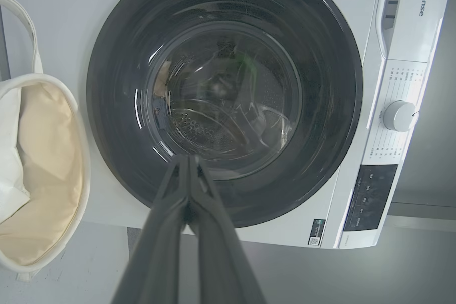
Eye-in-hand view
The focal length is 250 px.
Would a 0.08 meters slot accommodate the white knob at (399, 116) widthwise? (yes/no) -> yes
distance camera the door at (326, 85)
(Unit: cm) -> about 39.1 centimeters
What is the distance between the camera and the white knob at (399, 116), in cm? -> about 40.3 centimeters
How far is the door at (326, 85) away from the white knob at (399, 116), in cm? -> about 14.2 centimeters
